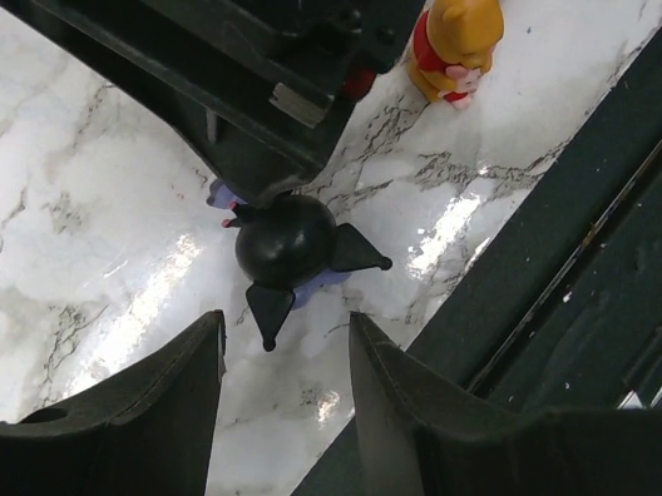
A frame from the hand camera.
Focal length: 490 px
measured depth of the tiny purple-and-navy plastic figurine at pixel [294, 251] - 16.7 cm
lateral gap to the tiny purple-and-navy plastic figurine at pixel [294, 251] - right by 0.2 cm
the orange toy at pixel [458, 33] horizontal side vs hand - right
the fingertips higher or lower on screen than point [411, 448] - higher
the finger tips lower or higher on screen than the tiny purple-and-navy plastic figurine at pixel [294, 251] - lower
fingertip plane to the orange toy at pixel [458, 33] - 7.6 cm
